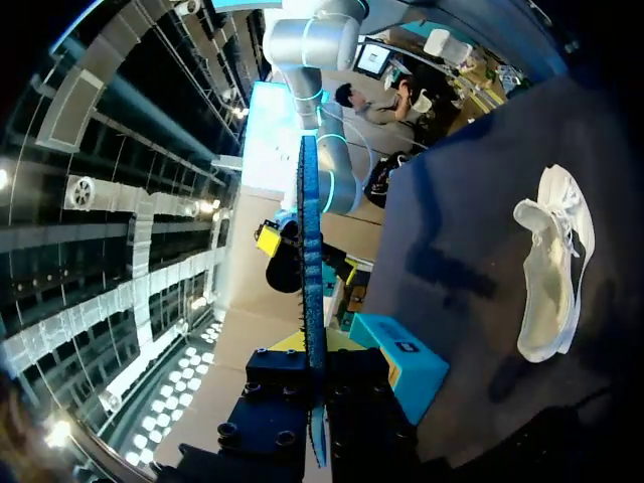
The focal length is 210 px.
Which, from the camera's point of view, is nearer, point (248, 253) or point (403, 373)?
point (403, 373)

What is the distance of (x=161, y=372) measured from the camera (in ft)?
12.094

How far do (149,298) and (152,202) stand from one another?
2148 mm

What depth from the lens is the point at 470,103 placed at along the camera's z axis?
1202mm

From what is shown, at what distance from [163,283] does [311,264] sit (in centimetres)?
527.2

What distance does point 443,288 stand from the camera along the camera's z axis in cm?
48.1

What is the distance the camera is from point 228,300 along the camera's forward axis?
2.588 meters

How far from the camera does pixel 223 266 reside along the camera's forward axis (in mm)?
6123

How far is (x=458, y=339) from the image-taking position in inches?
14.65

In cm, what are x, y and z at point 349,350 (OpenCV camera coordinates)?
(1.3, 4.6, 8.6)

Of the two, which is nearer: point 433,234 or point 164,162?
point 433,234

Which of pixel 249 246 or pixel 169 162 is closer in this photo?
pixel 249 246

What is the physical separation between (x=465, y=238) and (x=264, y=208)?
84.76 inches

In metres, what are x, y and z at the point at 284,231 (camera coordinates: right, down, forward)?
(-0.052, -0.021, 0.306)

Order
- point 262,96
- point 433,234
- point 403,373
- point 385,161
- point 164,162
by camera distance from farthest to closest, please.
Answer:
point 164,162 > point 385,161 > point 262,96 > point 433,234 > point 403,373

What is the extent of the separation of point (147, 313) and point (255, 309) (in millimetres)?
3010

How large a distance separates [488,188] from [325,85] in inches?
94.38

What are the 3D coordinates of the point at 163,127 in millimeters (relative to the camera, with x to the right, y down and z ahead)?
(-3180, -2431, 2934)

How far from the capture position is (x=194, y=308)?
5519mm

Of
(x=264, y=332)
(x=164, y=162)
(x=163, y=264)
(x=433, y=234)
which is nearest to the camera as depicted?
(x=433, y=234)

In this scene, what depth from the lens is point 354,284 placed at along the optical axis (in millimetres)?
2078

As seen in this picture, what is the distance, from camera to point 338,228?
2406 mm

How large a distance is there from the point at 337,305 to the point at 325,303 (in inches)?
6.65
